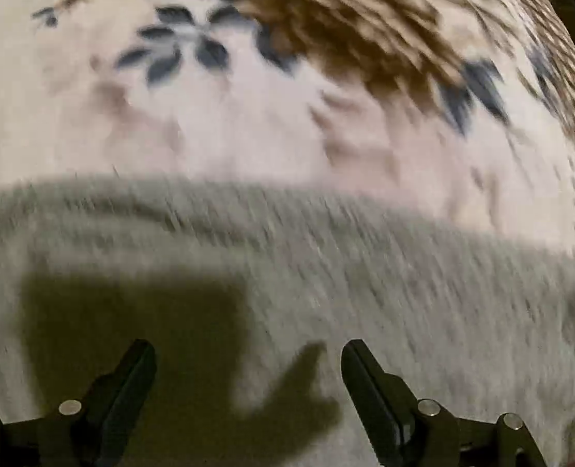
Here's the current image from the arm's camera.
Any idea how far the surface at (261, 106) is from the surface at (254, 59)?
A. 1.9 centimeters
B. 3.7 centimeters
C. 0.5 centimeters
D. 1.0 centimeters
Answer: B
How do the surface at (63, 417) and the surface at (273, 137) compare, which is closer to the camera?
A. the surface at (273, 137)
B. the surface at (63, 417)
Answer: B
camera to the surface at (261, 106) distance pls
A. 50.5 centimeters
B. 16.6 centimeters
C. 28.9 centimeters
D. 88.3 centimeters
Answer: B
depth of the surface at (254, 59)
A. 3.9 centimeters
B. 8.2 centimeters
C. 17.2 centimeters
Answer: C
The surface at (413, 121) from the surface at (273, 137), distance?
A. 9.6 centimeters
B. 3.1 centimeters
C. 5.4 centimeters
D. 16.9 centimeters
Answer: A
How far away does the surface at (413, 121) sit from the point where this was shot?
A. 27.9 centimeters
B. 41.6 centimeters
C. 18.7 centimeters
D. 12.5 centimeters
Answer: C
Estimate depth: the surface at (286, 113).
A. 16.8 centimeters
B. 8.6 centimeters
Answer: A
